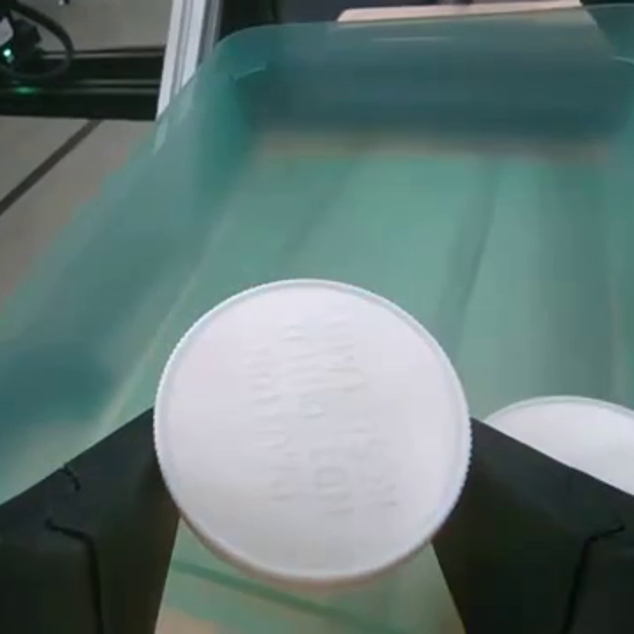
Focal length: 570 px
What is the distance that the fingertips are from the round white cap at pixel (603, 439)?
2.1in

